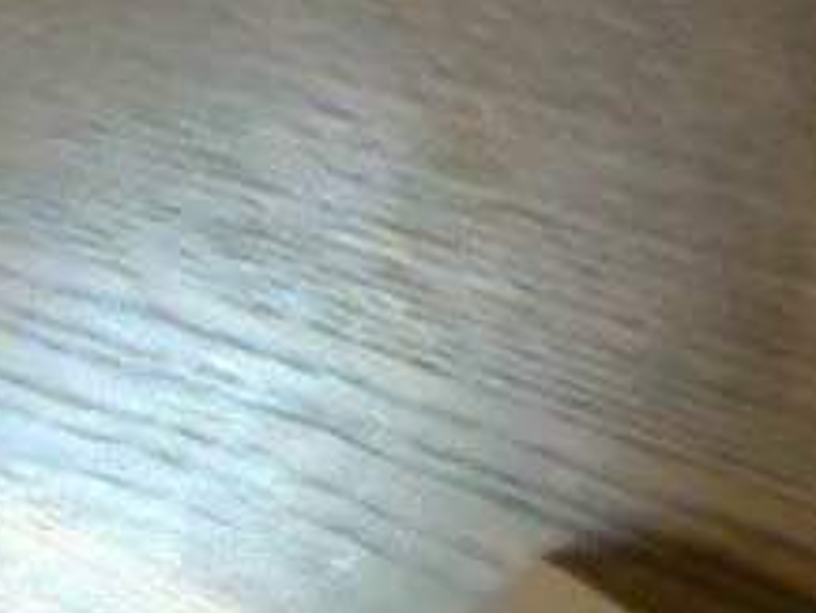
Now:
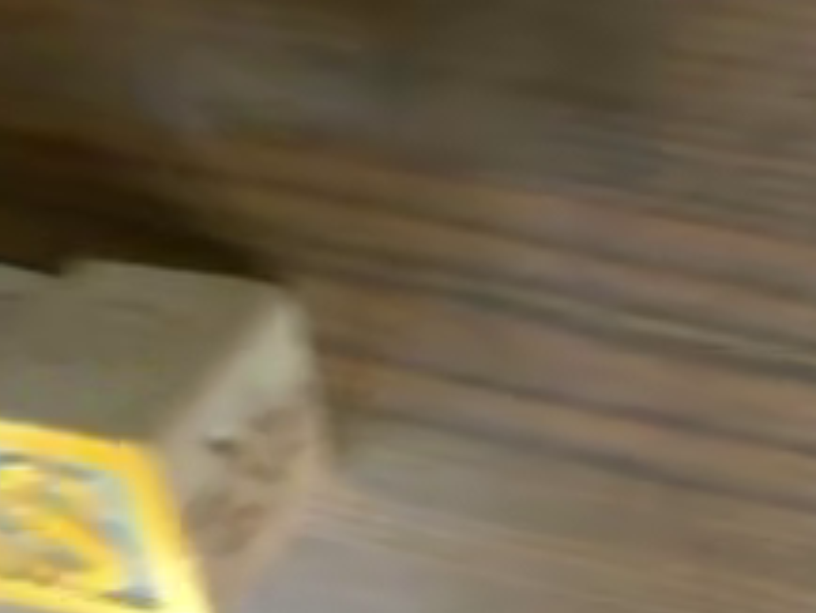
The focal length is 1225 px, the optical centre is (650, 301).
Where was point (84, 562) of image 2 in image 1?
out of view
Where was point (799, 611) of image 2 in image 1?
out of view
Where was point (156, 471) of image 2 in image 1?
out of view
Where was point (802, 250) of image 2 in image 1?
out of view
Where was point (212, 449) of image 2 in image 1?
out of view
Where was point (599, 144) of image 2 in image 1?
out of view
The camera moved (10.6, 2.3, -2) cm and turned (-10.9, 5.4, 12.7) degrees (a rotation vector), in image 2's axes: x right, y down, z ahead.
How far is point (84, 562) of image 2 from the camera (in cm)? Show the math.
Same point in image 1: out of view, so can't triangulate
Estimated depth ≈ 13.9 cm
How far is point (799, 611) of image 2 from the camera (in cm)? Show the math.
Same point in image 1: out of view, so can't triangulate
Estimated depth ≈ 15.7 cm
